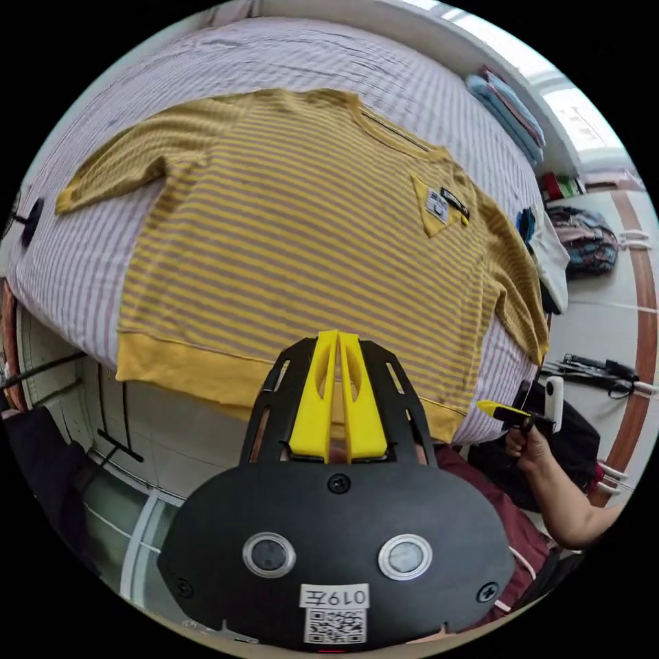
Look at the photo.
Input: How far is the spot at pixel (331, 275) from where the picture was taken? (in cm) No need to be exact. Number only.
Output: 20
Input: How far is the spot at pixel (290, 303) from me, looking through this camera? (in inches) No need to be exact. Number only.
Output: 7
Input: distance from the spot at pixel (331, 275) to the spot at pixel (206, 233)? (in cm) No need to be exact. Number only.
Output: 14
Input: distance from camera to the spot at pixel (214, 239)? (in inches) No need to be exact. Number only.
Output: 6
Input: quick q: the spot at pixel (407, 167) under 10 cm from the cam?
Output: Nope
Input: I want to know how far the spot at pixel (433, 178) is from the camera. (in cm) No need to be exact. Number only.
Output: 22
